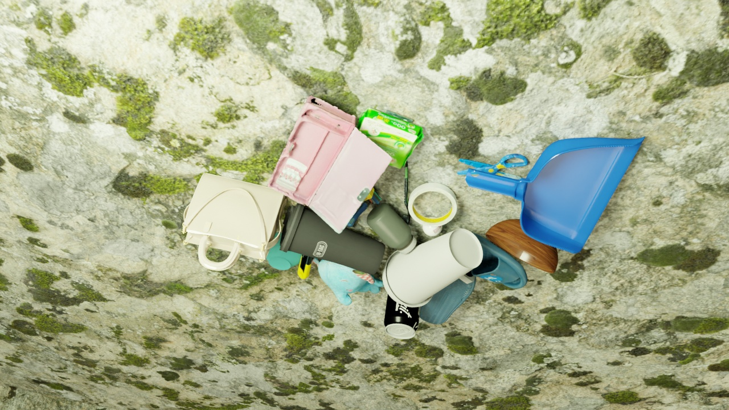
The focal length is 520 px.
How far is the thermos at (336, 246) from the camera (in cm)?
110.7
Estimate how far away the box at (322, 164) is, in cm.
93.5
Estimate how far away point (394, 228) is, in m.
1.041
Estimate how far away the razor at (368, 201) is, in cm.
108.1
